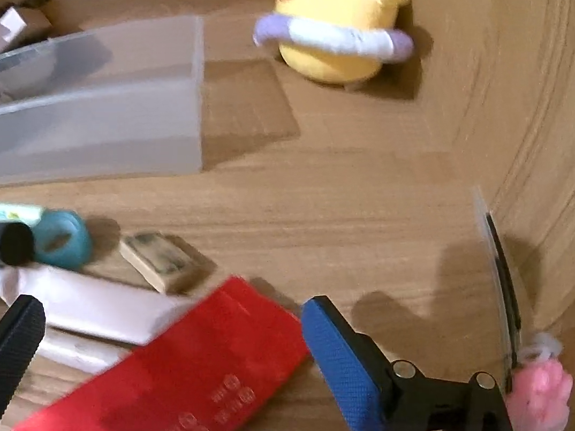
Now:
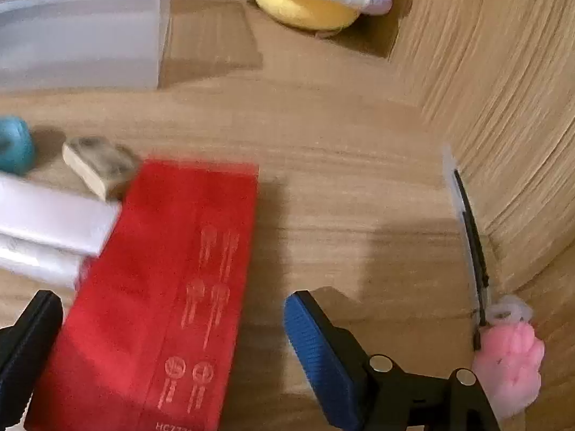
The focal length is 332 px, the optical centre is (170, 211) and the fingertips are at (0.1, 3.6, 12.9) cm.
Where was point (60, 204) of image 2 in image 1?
[123, 300]
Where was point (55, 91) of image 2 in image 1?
[102, 177]
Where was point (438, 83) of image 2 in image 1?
[466, 126]
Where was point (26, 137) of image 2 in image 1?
[82, 231]
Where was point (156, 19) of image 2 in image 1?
[193, 101]
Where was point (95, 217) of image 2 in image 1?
[158, 312]
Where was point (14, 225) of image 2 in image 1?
[80, 321]
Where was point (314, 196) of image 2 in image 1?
[355, 269]
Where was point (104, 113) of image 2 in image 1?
[153, 201]
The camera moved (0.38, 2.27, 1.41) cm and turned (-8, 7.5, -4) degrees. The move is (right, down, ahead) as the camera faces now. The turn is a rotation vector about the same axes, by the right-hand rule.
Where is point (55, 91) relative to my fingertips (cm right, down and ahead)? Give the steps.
Match in image 1: (102, 177)
Lens distortion: too large to triangulate
Depth ≈ 21.9 cm
Right of the camera ≈ -8.3 cm
Down from the camera ≈ -8.7 cm
From the fingertips = (right, down, depth) - fingertips = (-8.3, -8.7, 21.9) - (0.1, 3.6, 12.9) = (-8.4, -12.3, 9.0) cm
Between the fingers? no
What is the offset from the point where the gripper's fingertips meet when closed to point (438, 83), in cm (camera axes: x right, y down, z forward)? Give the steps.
Match in image 1: (466, 126)
Lens distortion: too large to triangulate
Depth ≈ 18.5 cm
Right of the camera ≈ 21.4 cm
Down from the camera ≈ -10.2 cm
From the fingertips = (right, down, depth) - fingertips = (21.4, -10.2, 18.5) - (0.1, 3.6, 12.9) = (21.3, -13.8, 5.6) cm
Between the fingers? no
